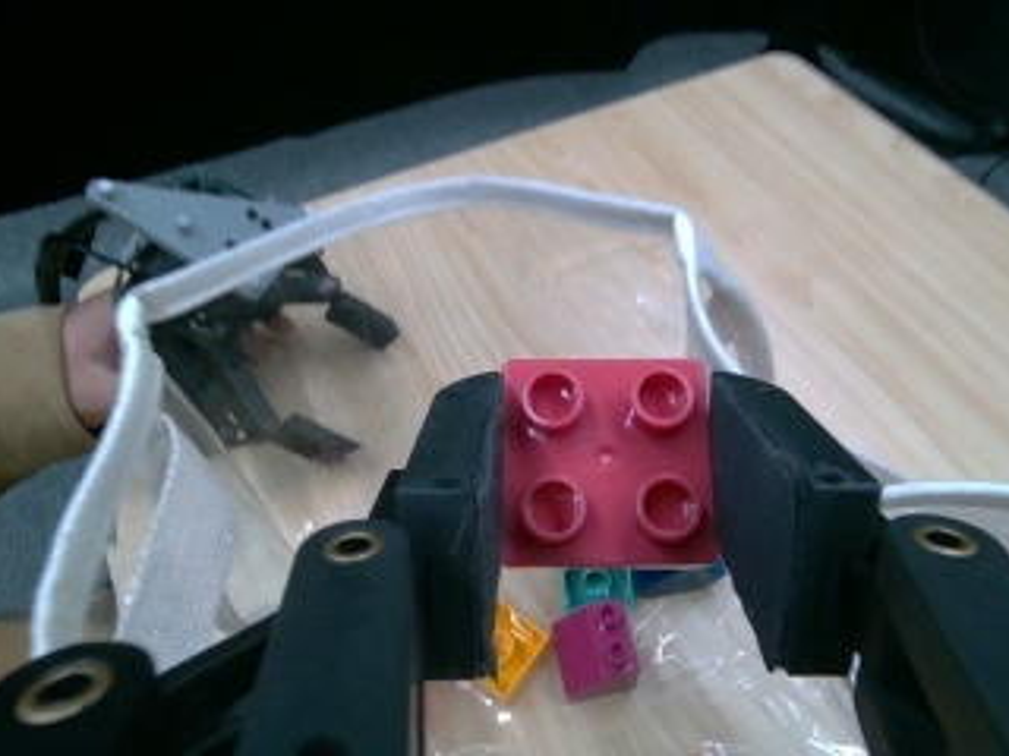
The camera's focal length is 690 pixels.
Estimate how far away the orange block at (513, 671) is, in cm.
28.1
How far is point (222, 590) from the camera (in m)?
0.192
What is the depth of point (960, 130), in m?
1.546
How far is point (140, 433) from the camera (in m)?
0.155
